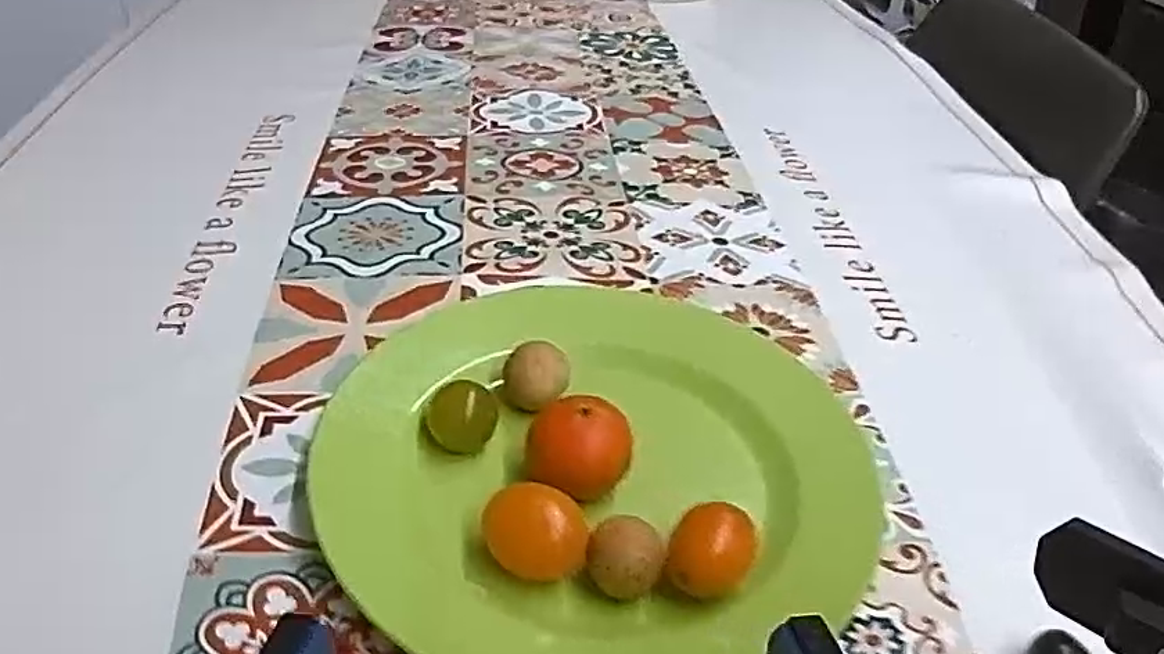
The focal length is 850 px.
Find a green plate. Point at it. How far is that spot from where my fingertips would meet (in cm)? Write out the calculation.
Where the fingertips would meet: pixel (548, 634), depth ≈ 13.1 cm
Green plate: pixel (725, 417), depth ≈ 36.2 cm
Forward = object depth - fingertip depth = 36.2 - 13.1 = 23.1 cm
Right of the fingertips ≈ 7.5 cm
Down from the fingertips ≈ -3.2 cm
Total distance = √(forward² + right² + down²) = √(23.1² + 7.5² + (-3.2)²) = 24.5 cm
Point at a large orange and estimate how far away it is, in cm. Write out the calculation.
Position in the image: (578, 449)
Opposite edges: (530, 423), (629, 465)
Apparent size = √((629 - 530)² + (465 - 423)²) = 108 px
Actual size ≈ 3.9 cm
Distance from the camera = focal length · actual size / apparent size = 850 · 3.9 / 108 = 30.7 cm
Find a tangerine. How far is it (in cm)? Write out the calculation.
Position in the image: (532, 524)
Opposite edges: (481, 532), (588, 532)
Apparent size = 588 - 481 = 107 px
Actual size ≈ 3.6 cm
Distance from the camera = focal length · actual size / apparent size = 850 · 3.6 / 107 = 28.6 cm
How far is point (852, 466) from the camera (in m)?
0.324
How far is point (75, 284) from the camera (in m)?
0.420
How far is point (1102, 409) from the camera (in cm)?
39.8
